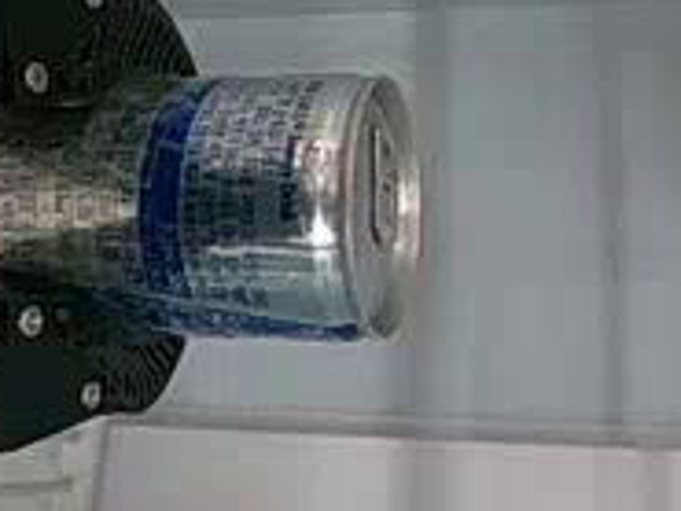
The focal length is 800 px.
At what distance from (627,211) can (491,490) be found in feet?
0.398

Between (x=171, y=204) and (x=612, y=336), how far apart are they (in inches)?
8.11

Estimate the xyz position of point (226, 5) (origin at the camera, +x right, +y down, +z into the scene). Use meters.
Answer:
(-0.051, -0.114, 0.365)

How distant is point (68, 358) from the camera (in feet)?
0.516

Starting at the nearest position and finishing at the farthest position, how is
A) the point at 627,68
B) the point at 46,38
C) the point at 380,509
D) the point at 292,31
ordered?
the point at 46,38 → the point at 380,509 → the point at 627,68 → the point at 292,31

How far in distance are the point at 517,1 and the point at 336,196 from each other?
0.231m

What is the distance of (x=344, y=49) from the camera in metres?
0.358

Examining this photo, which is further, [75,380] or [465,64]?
[465,64]

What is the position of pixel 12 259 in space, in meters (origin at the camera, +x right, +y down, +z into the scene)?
(-0.063, 0.000, 0.165)

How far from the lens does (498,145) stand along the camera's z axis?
0.331m

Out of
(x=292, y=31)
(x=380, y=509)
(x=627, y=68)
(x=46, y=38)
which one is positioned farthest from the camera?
(x=292, y=31)

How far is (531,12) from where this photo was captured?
1.114 ft

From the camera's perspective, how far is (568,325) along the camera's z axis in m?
0.307

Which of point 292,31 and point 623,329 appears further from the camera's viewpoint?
point 292,31

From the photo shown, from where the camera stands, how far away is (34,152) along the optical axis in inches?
6.40

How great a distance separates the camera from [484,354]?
313 millimetres

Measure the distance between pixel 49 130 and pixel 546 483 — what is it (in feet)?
0.659

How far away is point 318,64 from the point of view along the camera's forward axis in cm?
36.0

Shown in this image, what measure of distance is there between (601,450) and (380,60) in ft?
0.618

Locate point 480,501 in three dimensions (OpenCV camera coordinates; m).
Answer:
(0.050, 0.086, 0.282)

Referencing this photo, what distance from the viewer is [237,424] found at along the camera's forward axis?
329 mm

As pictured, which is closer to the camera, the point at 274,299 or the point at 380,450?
the point at 274,299

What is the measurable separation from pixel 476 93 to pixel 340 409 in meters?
0.144
